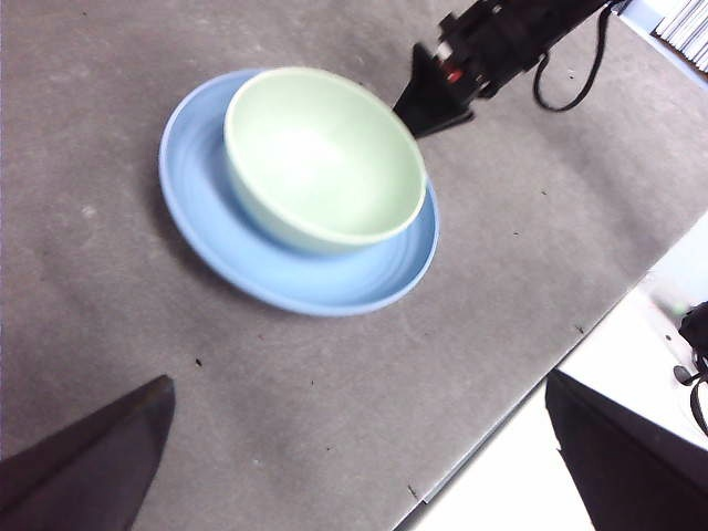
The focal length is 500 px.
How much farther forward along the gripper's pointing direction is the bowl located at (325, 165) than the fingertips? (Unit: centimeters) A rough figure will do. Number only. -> 31
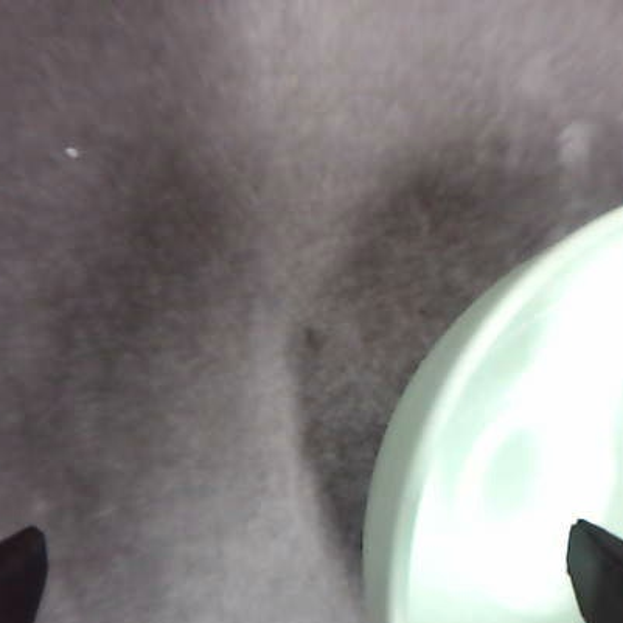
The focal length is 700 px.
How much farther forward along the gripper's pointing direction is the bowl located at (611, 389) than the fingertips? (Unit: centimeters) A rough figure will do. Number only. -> 5
